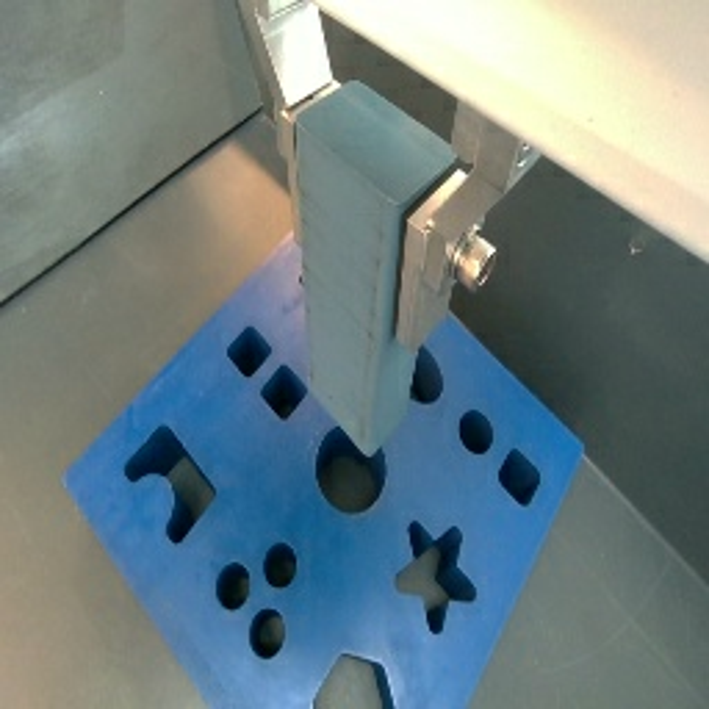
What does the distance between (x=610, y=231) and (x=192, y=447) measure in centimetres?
27.7

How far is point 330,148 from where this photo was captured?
11.8cm

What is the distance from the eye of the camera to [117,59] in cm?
36.5

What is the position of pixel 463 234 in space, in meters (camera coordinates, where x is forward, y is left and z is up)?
(0.105, -0.029, 0.022)

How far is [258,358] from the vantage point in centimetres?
31.1

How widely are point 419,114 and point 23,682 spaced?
38.3cm

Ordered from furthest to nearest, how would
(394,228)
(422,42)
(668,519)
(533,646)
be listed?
(668,519), (533,646), (394,228), (422,42)

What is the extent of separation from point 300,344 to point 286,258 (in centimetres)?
5.5

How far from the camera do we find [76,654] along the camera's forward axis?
26.1 centimetres

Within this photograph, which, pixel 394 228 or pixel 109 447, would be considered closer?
pixel 394 228

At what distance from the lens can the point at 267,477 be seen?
0.26 m

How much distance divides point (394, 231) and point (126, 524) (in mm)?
210

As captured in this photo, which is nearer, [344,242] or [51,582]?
[344,242]

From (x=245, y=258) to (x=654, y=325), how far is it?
0.998 ft

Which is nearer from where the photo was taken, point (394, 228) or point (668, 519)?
point (394, 228)

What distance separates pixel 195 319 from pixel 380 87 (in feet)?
0.67

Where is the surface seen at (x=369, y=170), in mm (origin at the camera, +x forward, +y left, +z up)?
(115, -6, 37)

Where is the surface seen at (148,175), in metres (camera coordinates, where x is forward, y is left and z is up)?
(0.387, 0.178, 0.121)

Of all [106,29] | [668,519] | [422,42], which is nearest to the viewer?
[422,42]

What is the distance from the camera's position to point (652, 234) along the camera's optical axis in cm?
25.3

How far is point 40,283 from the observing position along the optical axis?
1.152 ft

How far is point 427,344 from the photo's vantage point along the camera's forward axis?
0.979ft

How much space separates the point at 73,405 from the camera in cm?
31.7
